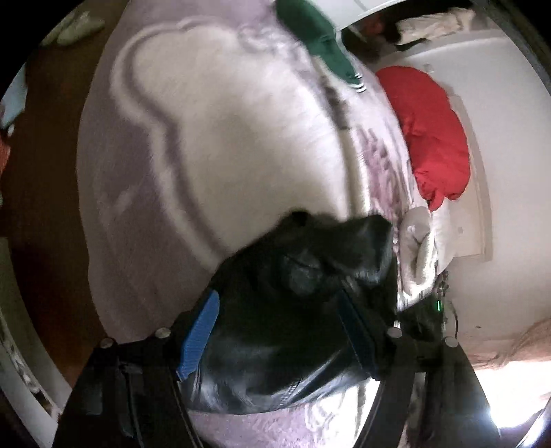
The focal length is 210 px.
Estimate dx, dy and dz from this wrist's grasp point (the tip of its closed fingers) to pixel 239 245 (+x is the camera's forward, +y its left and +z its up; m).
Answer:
(0.099, 0.039, 0.018)

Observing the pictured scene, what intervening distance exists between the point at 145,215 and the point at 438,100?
4.563 ft

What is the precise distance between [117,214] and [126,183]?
0.03 m

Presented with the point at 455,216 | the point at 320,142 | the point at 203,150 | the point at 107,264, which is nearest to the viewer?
the point at 107,264

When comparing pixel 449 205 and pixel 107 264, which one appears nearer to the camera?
pixel 107 264

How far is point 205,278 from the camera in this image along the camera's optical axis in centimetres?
20.4

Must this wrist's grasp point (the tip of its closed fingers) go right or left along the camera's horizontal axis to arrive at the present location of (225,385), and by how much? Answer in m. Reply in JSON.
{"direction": "left", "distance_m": 0.041}

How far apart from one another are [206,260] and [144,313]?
8.3cm

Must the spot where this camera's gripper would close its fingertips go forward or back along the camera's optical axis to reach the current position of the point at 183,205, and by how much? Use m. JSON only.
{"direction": "forward", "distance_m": 0.066}

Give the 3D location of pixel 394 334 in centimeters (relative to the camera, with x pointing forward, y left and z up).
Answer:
(7.3, -5.0, -4.4)

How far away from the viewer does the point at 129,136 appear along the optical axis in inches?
6.35

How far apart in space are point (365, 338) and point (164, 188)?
0.20 metres

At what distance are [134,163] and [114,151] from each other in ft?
0.08

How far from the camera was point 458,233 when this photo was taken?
1.18 metres

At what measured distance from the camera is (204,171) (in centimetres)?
21.1

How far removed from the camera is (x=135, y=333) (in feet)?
0.50

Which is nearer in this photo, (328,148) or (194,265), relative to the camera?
(194,265)

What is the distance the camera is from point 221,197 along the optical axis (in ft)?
0.73

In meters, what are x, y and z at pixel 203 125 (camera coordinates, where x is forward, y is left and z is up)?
(0.211, 0.081, 0.117)

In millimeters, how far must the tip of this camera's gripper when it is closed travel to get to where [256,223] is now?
125

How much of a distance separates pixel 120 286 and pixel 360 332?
19.0 cm

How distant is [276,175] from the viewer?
0.27m

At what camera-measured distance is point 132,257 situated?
0.534 feet

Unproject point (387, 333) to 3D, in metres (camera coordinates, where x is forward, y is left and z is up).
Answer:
(0.075, -0.047, -0.043)

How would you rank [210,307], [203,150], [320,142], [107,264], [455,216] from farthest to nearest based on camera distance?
[455,216], [320,142], [203,150], [107,264], [210,307]

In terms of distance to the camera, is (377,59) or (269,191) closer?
(269,191)

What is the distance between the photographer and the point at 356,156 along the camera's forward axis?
0.36 m
